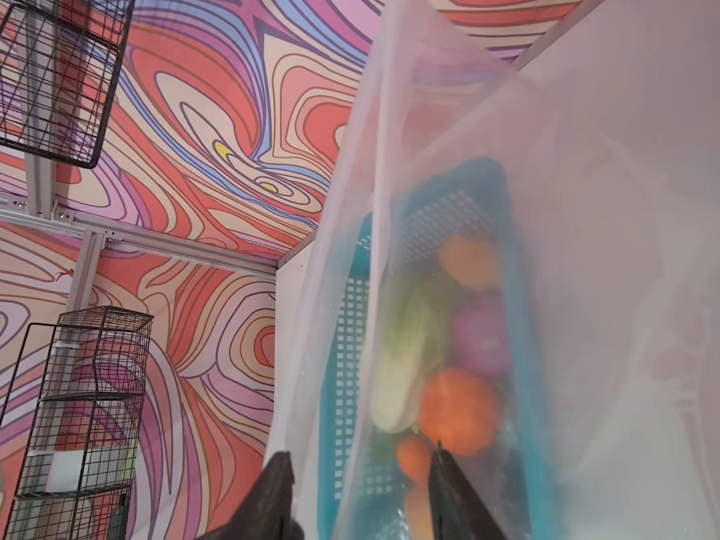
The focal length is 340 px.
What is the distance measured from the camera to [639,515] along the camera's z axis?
0.26 m

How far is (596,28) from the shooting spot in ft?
1.17

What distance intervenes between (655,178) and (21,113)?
67.4 cm

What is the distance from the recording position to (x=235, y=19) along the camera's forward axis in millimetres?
397

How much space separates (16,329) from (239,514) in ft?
2.46

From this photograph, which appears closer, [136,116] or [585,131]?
[585,131]

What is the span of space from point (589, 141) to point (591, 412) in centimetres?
23.7

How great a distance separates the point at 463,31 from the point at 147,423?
0.78 m

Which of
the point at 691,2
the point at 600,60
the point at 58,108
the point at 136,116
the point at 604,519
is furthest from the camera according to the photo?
the point at 136,116

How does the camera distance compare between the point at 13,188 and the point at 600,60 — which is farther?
the point at 13,188

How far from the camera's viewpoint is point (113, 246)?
70.4 centimetres

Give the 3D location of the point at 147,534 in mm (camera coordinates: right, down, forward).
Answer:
(-365, 427, 585)

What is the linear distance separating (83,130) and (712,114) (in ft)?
2.29

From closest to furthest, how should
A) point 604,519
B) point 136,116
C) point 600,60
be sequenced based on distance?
point 604,519 → point 600,60 → point 136,116

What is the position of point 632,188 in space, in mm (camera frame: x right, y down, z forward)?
(240, -67, 303)

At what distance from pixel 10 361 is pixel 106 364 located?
133 millimetres

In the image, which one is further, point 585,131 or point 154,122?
point 154,122

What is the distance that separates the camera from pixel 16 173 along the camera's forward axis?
1.860ft

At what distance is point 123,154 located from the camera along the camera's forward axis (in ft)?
1.85

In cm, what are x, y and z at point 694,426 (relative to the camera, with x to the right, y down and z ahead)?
(24.0, 10.5, 24.5)

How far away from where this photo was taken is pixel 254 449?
2.417ft

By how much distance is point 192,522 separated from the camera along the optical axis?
0.63 meters

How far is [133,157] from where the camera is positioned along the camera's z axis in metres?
0.57
